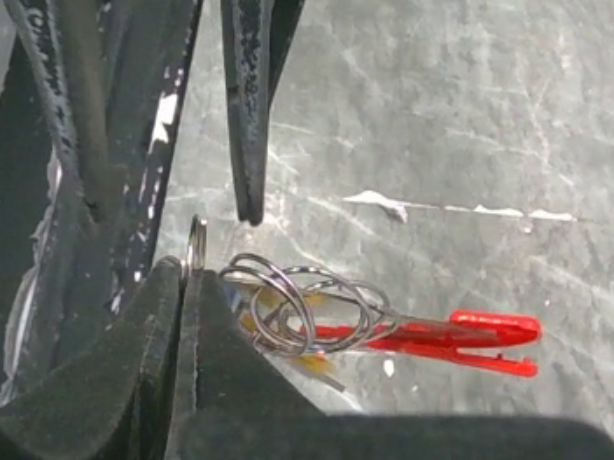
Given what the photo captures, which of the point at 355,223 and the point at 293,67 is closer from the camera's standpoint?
the point at 355,223

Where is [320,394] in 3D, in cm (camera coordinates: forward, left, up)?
(38.9, -0.5, -8.2)

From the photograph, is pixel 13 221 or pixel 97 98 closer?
pixel 97 98

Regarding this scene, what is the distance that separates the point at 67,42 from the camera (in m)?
0.133

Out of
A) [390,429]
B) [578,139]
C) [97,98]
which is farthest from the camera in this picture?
[578,139]

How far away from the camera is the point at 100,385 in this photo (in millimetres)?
86

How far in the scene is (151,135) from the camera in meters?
0.438

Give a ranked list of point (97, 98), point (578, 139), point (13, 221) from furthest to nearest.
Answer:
point (13, 221), point (578, 139), point (97, 98)

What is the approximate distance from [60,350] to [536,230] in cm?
25.9

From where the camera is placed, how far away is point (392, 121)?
0.420 meters

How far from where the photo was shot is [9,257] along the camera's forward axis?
0.427m

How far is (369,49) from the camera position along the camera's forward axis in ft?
1.419

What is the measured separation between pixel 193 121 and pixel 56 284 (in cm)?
12.2

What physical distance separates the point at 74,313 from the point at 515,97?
10.48 inches

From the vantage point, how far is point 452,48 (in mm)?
426

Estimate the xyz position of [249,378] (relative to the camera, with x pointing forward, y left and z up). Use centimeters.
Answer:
(9.1, 0.7, -1.7)

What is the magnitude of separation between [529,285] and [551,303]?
0.042ft

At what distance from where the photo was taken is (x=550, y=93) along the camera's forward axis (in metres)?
0.411

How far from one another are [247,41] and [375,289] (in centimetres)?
27.2

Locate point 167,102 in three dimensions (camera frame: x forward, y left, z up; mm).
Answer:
(443, 84, 76)

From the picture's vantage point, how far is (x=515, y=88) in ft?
1.358
